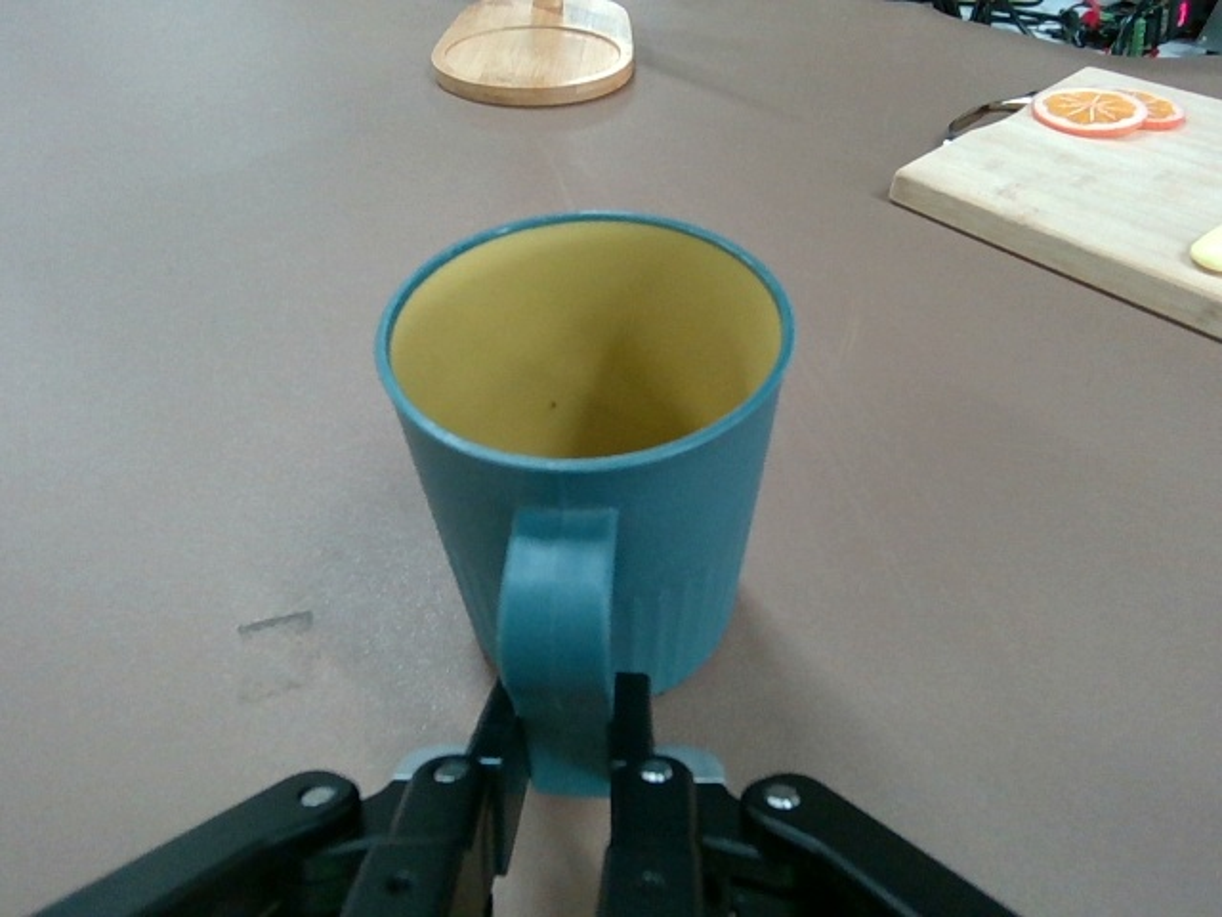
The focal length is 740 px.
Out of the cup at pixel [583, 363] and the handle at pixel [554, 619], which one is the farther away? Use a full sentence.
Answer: Of the cup at pixel [583, 363] and the handle at pixel [554, 619], the more remote from the camera is the cup.
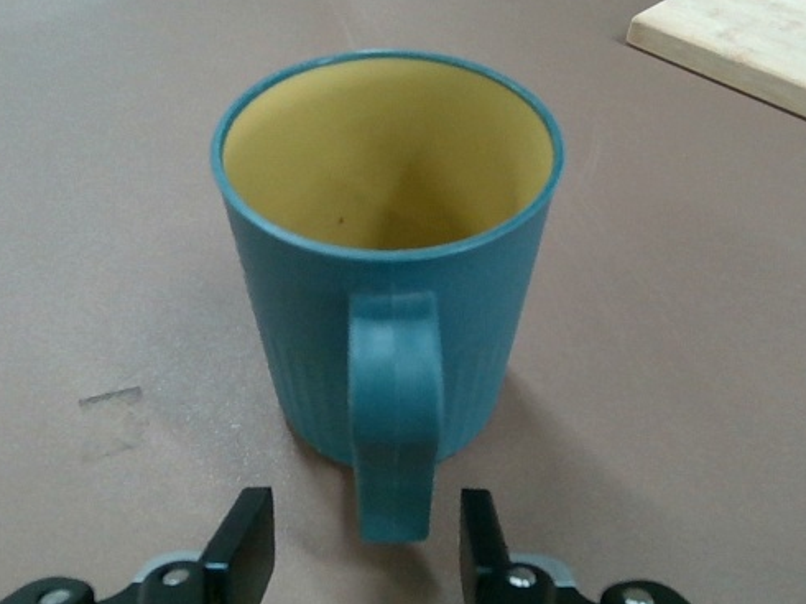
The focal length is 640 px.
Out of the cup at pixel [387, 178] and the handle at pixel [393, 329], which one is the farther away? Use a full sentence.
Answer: Of the cup at pixel [387, 178] and the handle at pixel [393, 329], the more remote from the camera is the cup.
